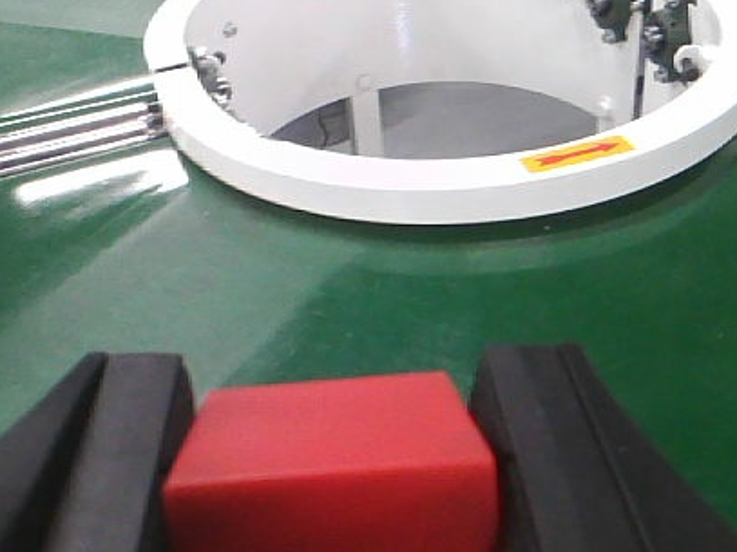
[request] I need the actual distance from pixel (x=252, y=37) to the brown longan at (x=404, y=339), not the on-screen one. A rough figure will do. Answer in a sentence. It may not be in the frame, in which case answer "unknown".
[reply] unknown
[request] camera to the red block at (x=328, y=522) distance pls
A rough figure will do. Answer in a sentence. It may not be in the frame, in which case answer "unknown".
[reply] The red block at (x=328, y=522) has a depth from the camera of 10 cm.
